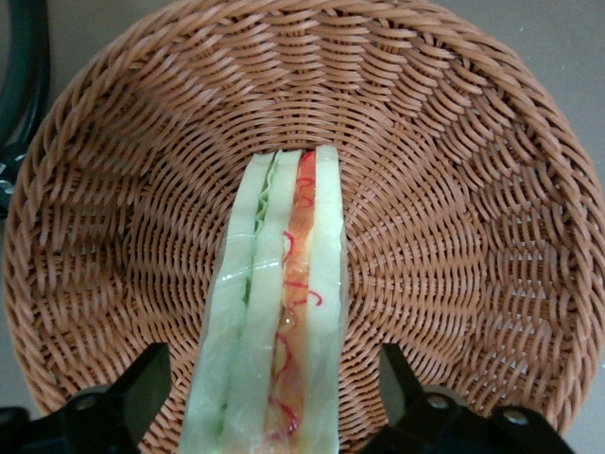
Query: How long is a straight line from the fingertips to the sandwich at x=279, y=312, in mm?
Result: 39
